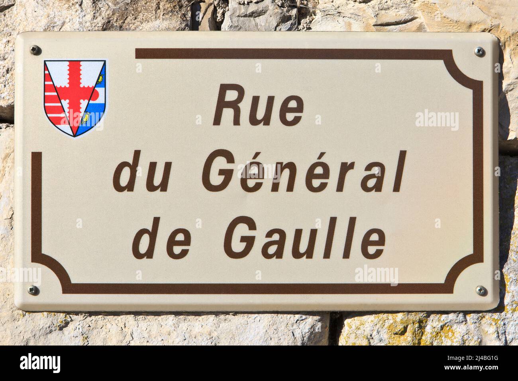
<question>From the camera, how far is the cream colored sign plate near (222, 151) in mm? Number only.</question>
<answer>492</answer>
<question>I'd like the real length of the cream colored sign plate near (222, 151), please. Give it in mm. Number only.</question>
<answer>445</answer>
